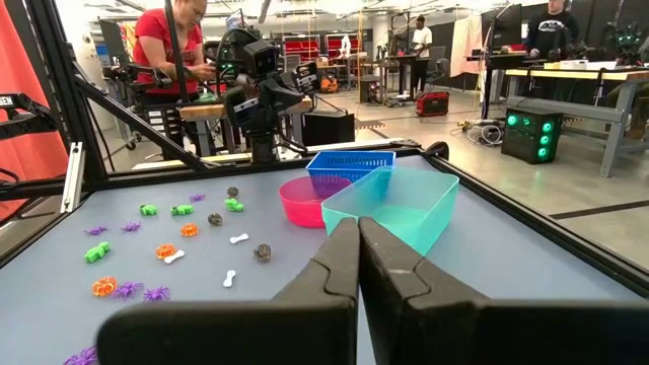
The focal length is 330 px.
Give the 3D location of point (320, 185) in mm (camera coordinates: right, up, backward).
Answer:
(-3, -4, -570)

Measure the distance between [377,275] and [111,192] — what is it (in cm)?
76.3

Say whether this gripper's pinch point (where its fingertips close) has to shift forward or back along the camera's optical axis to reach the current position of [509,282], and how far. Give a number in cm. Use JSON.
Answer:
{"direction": "forward", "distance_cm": 23.8}

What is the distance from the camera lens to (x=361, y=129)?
465.3cm

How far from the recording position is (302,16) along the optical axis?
4989 mm

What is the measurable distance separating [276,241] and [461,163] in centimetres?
315.7

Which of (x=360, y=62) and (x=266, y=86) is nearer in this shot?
(x=266, y=86)

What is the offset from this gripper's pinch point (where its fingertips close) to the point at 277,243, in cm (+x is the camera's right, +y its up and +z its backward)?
(-7.2, -6.5, -34.0)

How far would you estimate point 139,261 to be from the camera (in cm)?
42.8

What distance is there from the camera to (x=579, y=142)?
3.32 meters

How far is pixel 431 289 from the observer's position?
0.200 ft

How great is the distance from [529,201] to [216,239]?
2538 mm

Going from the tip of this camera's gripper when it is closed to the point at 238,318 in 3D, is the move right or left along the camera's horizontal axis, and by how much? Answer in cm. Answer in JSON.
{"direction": "left", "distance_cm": 1.9}

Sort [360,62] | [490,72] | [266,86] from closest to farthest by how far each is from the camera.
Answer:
[266,86] < [490,72] < [360,62]

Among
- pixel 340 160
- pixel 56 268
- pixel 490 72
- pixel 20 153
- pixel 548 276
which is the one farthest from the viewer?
pixel 490 72

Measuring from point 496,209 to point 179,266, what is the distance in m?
0.47

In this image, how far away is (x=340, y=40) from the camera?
5.19 m

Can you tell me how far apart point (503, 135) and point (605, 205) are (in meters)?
1.43

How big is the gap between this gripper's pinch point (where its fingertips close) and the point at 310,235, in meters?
0.36

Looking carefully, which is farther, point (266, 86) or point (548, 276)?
point (266, 86)

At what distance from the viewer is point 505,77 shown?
4.20 m

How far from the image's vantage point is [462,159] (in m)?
3.35

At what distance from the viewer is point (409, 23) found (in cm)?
501.5

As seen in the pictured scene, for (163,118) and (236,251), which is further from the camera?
(163,118)

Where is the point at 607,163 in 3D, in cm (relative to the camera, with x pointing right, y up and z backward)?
(238.5, 15.9, -272.0)

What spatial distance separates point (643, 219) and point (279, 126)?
2.48 meters

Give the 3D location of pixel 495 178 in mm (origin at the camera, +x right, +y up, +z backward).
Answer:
(1493, 33, -2827)
